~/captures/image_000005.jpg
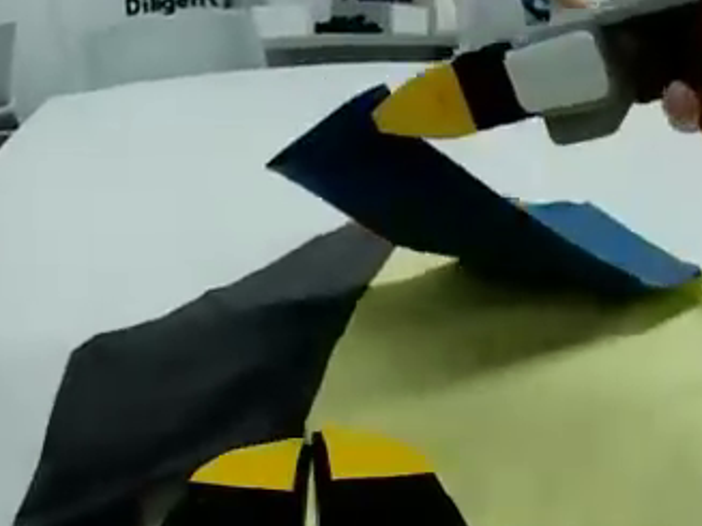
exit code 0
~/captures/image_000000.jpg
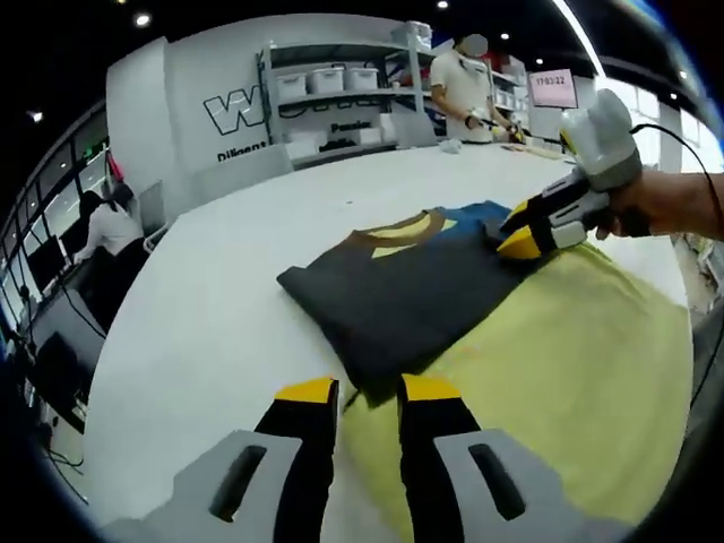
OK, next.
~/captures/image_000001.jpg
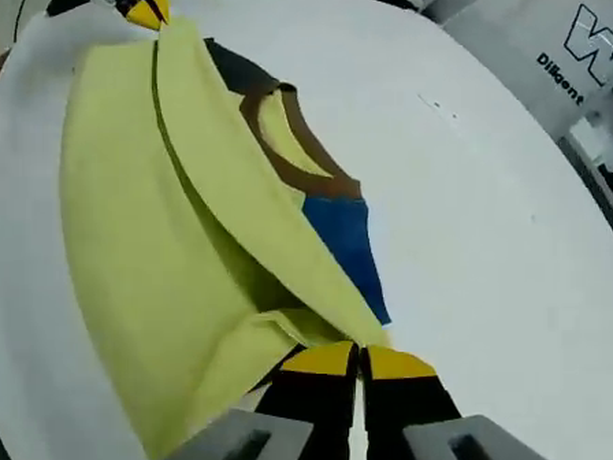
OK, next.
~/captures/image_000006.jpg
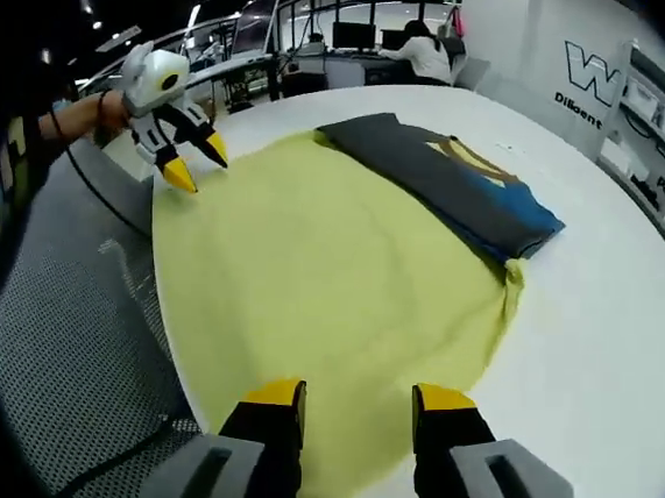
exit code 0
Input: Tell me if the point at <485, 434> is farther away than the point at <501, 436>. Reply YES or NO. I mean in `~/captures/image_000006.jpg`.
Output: NO
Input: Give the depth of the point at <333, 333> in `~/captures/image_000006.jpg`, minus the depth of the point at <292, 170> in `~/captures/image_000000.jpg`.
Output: -851 millimetres
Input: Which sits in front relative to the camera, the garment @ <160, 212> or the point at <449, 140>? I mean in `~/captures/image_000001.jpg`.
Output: The garment @ <160, 212>
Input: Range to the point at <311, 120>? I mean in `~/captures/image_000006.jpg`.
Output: 405 millimetres
